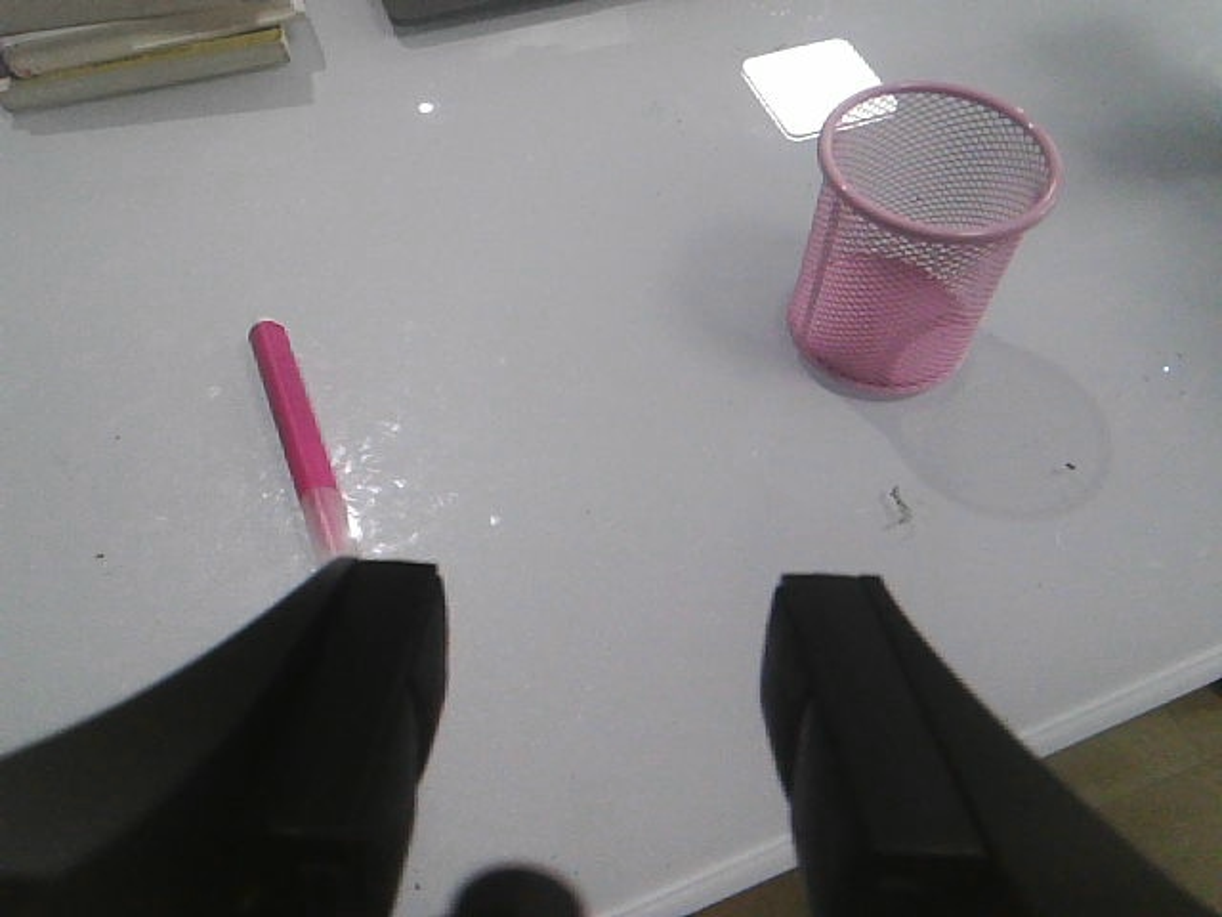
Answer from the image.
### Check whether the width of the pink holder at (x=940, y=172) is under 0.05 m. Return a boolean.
False

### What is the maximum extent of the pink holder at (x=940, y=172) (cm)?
Roughly 12.5 cm.

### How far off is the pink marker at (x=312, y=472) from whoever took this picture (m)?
It's about 0.365 m away.

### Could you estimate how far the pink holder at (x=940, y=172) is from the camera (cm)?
38.9 cm.

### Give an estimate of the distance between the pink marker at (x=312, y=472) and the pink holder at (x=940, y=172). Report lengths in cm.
That's roughly 28.1 cm.

